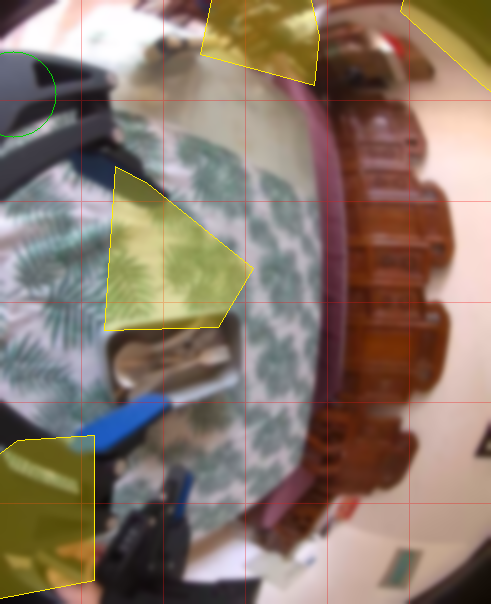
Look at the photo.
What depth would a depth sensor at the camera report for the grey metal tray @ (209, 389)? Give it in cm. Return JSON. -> {"answer_cm": 33.8}
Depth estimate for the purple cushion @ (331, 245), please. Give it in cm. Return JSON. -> {"answer_cm": 100.1}
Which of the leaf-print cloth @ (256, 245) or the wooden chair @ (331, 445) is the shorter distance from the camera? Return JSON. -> {"answer": "leaf-print cloth"}
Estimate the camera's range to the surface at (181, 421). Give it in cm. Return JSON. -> {"answer_cm": 35.4}
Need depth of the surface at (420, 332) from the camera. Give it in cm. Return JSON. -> {"answer_cm": 96.6}
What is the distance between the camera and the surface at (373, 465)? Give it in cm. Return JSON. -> {"answer_cm": 104.0}
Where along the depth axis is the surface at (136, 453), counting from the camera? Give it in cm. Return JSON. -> {"answer_cm": 29.1}
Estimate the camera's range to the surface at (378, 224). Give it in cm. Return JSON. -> {"answer_cm": 107.8}
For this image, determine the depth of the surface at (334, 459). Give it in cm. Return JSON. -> {"answer_cm": 77.4}
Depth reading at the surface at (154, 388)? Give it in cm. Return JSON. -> {"answer_cm": 31.7}
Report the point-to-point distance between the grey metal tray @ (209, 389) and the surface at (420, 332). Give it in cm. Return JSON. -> {"answer_cm": 123.6}
